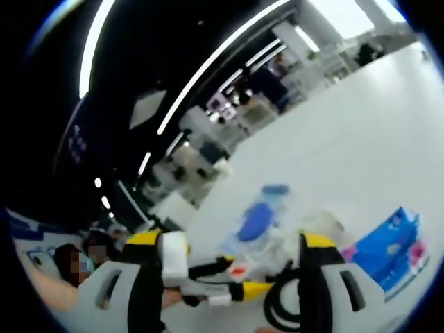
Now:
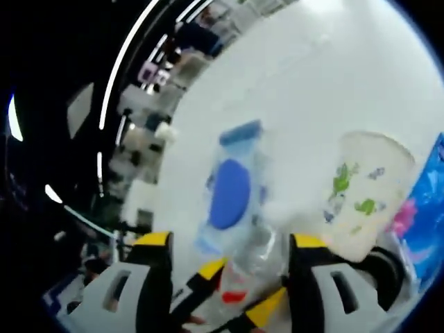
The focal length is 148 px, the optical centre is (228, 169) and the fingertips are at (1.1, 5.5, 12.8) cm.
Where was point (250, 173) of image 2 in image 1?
[273, 214]
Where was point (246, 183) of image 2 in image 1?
[269, 219]
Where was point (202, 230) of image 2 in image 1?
[229, 239]
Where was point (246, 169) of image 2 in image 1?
[272, 211]
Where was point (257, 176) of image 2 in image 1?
[276, 216]
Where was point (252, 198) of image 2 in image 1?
[269, 228]
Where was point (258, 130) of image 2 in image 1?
[287, 190]
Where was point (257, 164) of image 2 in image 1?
[279, 210]
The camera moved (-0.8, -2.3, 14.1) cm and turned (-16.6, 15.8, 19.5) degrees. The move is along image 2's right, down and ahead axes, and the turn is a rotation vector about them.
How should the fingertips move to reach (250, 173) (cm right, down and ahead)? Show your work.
Same point in image 1: (273, 214)
Lens distortion: too large to triangulate
Depth by eye ≈ 19.9 cm
Right of the camera = (x - centre x) * depth / focal length = (250 - 228) * 19.9 / 148 = 3.0 cm
Down from the camera = (y - centre y) * depth / focal length = (173 - 169) * 19.9 / 148 = 0.5 cm
From the fingertips = (right, down, depth) - fingertips = (3.0, 0.5, 19.9) - (1.1, 5.5, 12.8) = (1.9, -5.0, 7.1) cm
Would closing now pinch that exact spot? no
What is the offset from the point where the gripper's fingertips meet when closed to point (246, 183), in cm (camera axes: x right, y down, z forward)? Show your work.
Same point in image 1: (269, 219)
Lens distortion: too large to triangulate
Depth by eye ≈ 19.6 cm
Right of the camera = (x - centre x) * depth / focal length = (246 - 228) * 19.6 / 148 = 2.4 cm
Down from the camera = (y - centre y) * depth / focal length = (183 - 169) * 19.6 / 148 = 1.9 cm
From the fingertips = (right, down, depth) - fingertips = (2.4, 1.9, 19.6) - (1.1, 5.5, 12.8) = (1.3, -3.6, 6.8) cm
Would closing now pinch that exact spot? no
